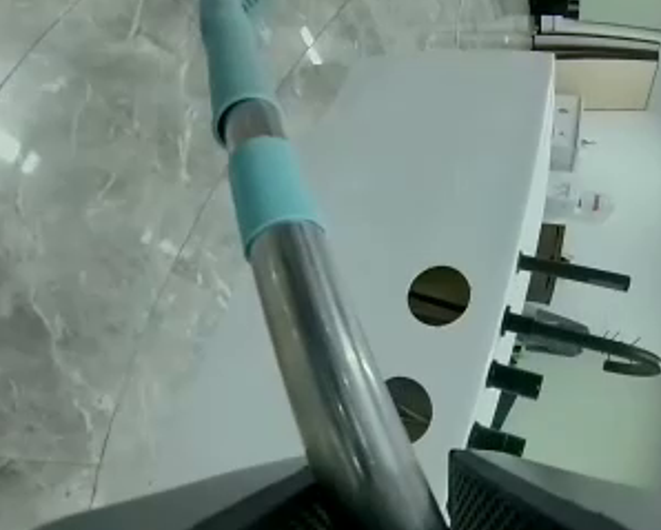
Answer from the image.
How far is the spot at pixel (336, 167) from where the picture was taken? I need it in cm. 78.4 cm.
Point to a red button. Not in this picture.
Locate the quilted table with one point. Quilted table not visible.
